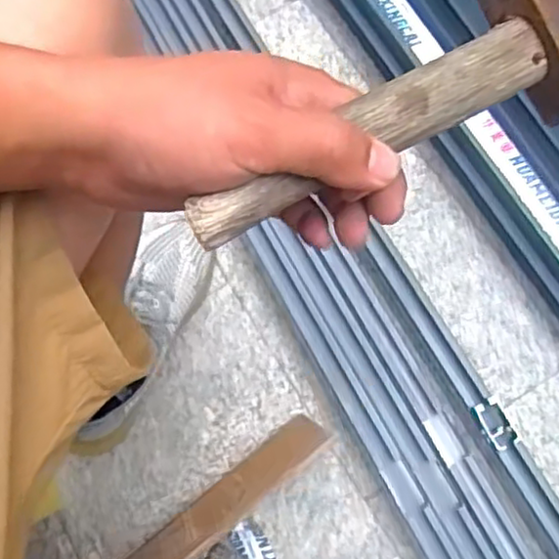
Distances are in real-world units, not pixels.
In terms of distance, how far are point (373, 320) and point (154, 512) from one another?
12.80 inches

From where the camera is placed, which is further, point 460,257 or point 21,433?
point 460,257

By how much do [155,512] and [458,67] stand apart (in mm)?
614

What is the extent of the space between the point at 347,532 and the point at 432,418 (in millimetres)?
157

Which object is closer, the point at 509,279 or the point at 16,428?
the point at 16,428

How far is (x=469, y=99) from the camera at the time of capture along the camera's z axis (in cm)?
31.1

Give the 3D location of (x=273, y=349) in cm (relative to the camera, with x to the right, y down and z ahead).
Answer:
(-0.8, 8.3, 81.5)

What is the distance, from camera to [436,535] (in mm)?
716

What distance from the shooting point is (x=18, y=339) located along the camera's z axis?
14.46 inches

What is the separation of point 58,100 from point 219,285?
570mm

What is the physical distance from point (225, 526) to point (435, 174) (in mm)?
492

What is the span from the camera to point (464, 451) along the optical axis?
75.2cm

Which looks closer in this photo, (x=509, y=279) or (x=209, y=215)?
(x=209, y=215)

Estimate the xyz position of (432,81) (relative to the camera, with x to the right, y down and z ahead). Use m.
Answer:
(0.068, -0.088, 0.306)

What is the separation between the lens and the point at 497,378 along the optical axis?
0.815 metres

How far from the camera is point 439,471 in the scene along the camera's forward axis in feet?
2.410

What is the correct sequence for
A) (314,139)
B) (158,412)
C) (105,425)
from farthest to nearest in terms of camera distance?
1. (158,412)
2. (105,425)
3. (314,139)

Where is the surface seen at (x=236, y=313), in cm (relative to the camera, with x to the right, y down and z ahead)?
(-5.1, 4.0, 82.1)

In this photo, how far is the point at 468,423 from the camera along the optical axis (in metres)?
0.788

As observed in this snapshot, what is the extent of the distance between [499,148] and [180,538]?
0.557 m

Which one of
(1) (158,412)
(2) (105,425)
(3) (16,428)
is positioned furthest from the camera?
(1) (158,412)

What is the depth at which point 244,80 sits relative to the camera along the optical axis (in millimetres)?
273

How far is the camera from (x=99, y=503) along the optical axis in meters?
0.763
